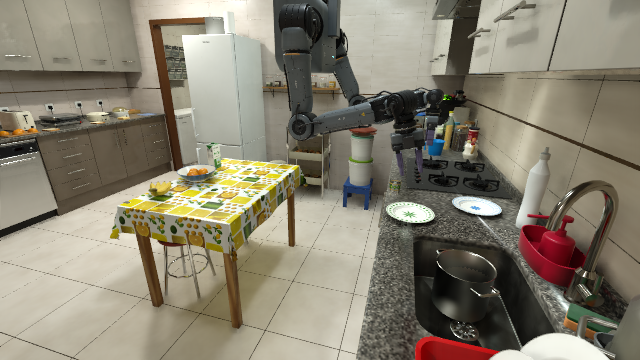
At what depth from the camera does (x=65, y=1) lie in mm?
3129

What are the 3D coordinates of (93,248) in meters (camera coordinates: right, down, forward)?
(-2.004, 0.606, 2.545)

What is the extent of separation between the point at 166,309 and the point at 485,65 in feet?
7.210

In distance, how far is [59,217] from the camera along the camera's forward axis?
3.080 metres

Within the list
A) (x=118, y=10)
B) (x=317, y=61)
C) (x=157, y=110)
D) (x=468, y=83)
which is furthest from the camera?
(x=157, y=110)

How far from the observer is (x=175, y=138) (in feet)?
14.592

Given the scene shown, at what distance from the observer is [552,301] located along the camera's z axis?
77.4 cm

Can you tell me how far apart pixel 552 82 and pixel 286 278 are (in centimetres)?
196.3

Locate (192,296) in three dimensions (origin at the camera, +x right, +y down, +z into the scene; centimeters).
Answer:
(-89.2, 81.5, 201.1)

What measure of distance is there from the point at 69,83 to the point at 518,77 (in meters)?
4.677

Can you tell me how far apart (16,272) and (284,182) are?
2.210 m

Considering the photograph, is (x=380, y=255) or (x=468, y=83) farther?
(x=468, y=83)

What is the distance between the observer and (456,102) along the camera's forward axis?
2.387m

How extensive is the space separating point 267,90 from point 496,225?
3.197m

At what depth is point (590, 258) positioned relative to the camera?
2.390 ft

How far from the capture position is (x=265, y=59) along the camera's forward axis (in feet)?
11.768

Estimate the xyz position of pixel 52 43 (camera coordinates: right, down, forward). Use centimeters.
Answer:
(-284.1, -145.0, 305.5)

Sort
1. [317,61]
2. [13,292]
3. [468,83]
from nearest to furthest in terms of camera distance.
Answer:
[317,61] < [13,292] < [468,83]

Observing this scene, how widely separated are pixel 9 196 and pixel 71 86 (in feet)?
5.337

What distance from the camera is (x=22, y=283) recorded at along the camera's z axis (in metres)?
2.116

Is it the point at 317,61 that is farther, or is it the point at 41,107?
the point at 41,107

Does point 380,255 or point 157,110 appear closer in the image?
point 380,255

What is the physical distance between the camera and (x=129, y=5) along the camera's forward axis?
3.833 metres
